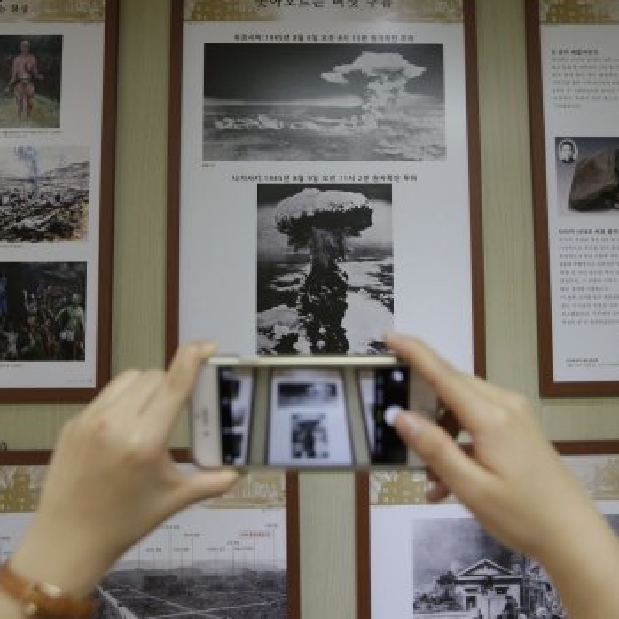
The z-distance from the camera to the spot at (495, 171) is 1.2 m.
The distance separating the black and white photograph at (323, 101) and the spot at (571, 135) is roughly 0.4 m.
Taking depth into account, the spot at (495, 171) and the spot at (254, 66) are 0.4 m apart.
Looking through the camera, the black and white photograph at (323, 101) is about 1.2 m away.
